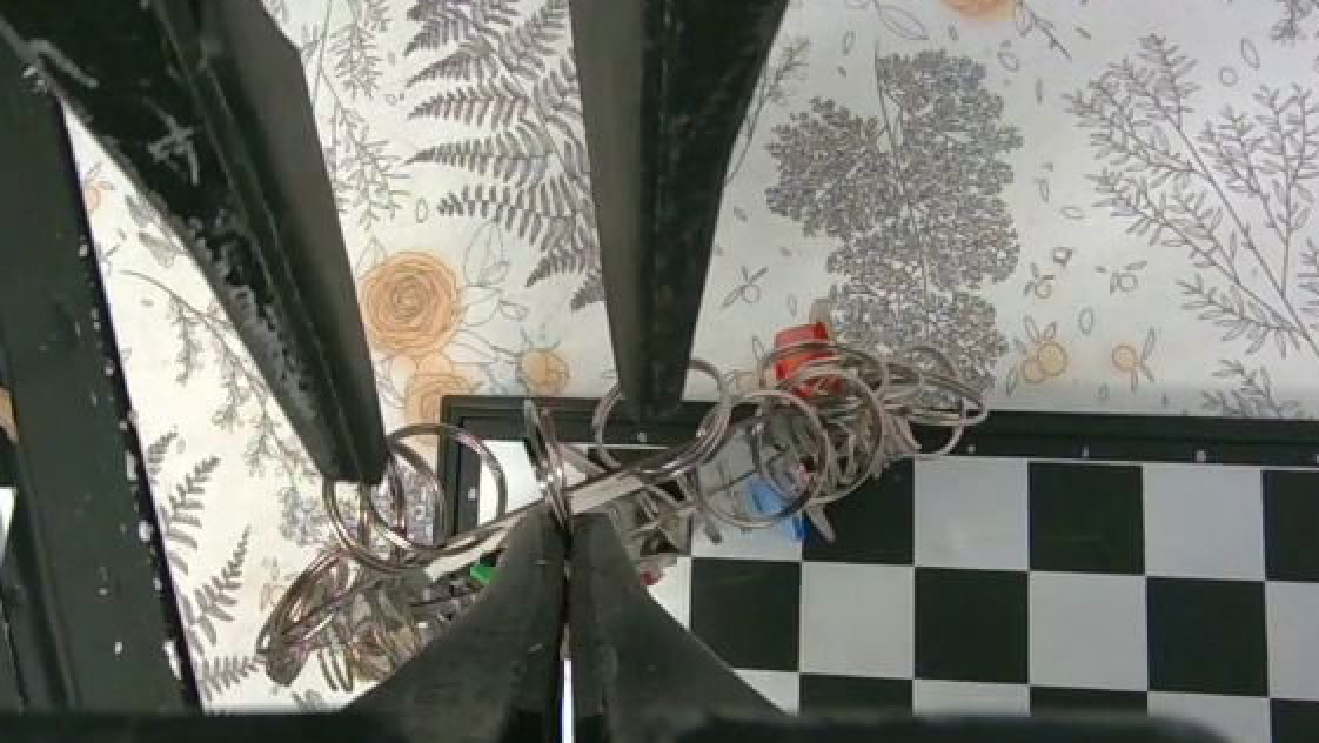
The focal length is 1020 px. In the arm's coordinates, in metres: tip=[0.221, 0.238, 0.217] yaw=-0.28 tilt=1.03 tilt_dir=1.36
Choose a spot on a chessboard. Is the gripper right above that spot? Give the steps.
Chessboard: pixel (1176, 567)
Going straight down, the gripper lands at: (645, 550)
Offset right in the image ≈ 0.168 m
Offset up in the image ≈ -0.006 m
Image right, in the arm's axes = (cos(yaw), sin(yaw)) = (cos(-0.28), sin(-0.28)) = (0.961, -0.276)
Image up, in the arm's axes = (-sin(yaw), cos(yaw)) = (0.276, 0.961)
Move = offset right × image right + offset up × image up = 0.168 × (0.961, -0.276) + (-0.006) × (0.276, 0.961) = (0.160, -0.052) m
Goal = tip + move = (0.221, 0.238) + (0.160, -0.052) = (0.381, 0.186) m
Distance to move = √(0.160² + (-0.052)²) = 0.168 m
Lined up (within 0.02 m)? 0.168 ≥ 0.02, so no
